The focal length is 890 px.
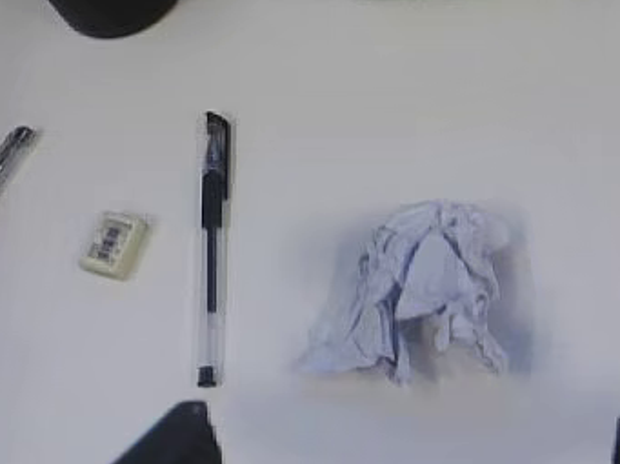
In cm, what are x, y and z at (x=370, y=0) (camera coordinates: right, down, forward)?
(3.3, -12.9, 49.7)

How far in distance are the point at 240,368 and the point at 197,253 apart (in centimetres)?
6.7

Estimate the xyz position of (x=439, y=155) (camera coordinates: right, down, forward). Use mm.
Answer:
(65, -39, 448)

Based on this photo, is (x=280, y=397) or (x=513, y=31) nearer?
(x=280, y=397)

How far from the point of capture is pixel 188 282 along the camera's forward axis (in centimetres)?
45.9

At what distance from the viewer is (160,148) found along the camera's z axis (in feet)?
1.629

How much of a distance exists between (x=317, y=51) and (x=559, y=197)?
0.160 m

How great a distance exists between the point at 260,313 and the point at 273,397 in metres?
0.042

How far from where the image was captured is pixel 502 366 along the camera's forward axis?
37.9 centimetres

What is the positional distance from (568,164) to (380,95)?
0.107 m

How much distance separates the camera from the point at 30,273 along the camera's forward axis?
0.488 m

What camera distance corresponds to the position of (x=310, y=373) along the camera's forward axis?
42.2 centimetres

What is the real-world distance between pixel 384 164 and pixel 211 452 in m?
0.349

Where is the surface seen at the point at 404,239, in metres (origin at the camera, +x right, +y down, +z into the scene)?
(0.042, 0.003, 0.398)

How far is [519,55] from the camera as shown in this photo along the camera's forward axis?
458mm

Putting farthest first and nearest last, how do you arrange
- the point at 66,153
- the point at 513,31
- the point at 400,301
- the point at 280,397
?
the point at 66,153 > the point at 513,31 > the point at 280,397 > the point at 400,301

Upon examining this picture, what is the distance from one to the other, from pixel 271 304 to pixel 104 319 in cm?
8.7

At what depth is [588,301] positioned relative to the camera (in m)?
0.397

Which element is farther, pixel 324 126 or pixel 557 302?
pixel 324 126

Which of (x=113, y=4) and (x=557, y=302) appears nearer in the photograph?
(x=557, y=302)

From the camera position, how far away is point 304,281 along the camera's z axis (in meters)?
0.442

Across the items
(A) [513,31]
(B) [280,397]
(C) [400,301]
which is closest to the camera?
(C) [400,301]

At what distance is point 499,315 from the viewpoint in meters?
0.406
